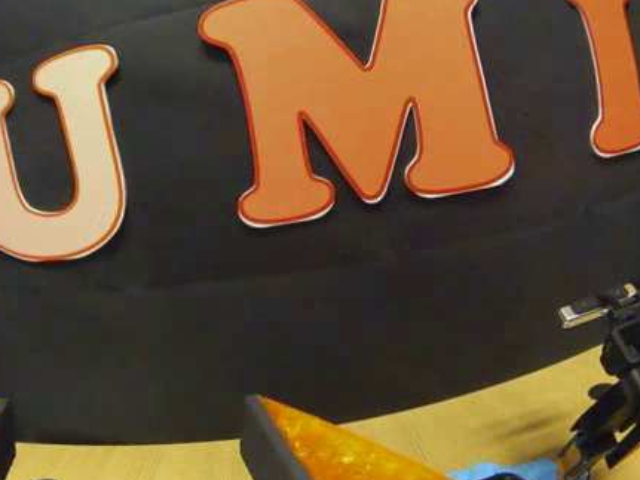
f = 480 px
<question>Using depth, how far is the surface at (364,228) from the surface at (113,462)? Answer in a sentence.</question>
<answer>The vector from the surface at (364,228) to the surface at (113,462) has a length of 21.6 inches.</answer>
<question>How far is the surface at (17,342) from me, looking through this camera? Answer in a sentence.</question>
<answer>The estimated depth of the surface at (17,342) from the camera is 24.5 inches.</answer>
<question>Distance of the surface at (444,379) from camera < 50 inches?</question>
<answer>Yes</answer>
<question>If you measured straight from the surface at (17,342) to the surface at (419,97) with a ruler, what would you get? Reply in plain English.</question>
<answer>Straight-line distance, the surface at (17,342) to the surface at (419,97): 28.3 inches.</answer>
